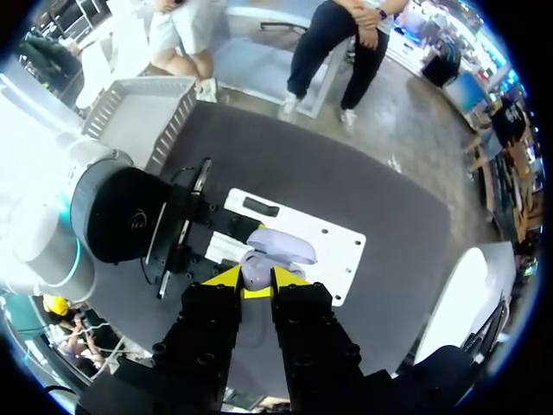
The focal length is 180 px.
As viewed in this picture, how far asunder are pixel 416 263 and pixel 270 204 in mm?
396

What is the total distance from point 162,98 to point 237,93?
101.2 centimetres

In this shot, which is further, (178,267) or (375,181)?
(375,181)

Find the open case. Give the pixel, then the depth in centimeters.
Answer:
(281, 248), 10.7 centimeters

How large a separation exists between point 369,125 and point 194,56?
51.53 inches

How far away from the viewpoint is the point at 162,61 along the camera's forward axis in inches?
27.81

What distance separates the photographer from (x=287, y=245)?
0.357 ft

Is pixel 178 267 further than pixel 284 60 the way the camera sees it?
No

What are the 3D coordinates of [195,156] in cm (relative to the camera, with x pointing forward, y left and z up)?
(35.7, 14.7, 9.6)

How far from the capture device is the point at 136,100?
1.265ft

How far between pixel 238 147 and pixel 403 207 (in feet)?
1.34

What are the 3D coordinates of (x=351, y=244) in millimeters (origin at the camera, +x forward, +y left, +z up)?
(330, -169, -83)

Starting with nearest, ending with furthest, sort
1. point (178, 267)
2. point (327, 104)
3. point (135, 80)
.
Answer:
point (178, 267) → point (135, 80) → point (327, 104)

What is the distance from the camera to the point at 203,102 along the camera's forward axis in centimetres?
38.0

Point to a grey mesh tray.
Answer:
(138, 118)

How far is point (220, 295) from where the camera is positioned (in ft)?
0.27

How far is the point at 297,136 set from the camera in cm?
37.0

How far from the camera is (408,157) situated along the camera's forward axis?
44.72 inches

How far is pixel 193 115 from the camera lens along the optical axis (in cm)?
37.3
